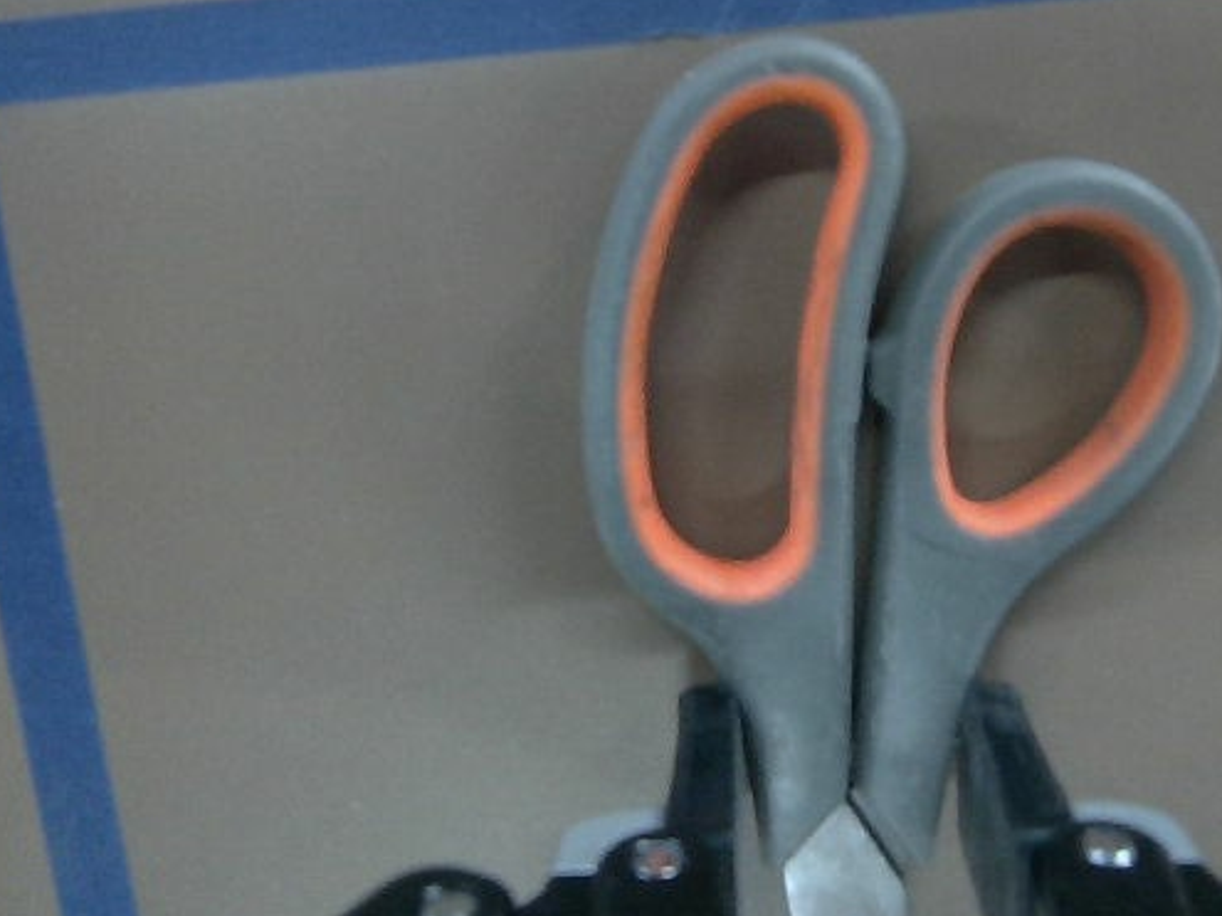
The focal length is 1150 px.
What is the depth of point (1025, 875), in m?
0.117
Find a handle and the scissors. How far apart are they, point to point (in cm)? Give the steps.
Handle: at (766, 616), depth: about 14.2 cm
Scissors: at (847, 719), depth: about 14.8 cm
Offset across the image: about 1.8 cm
Depth offset = 14.8 - 14.2 = 0.6 cm
Total distance = sqrt(offset across the image^2 + depth offset^2) = sqrt(1.8^2 + 0.6^2) = 1.9 cm
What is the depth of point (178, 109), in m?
0.143
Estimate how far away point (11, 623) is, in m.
0.148
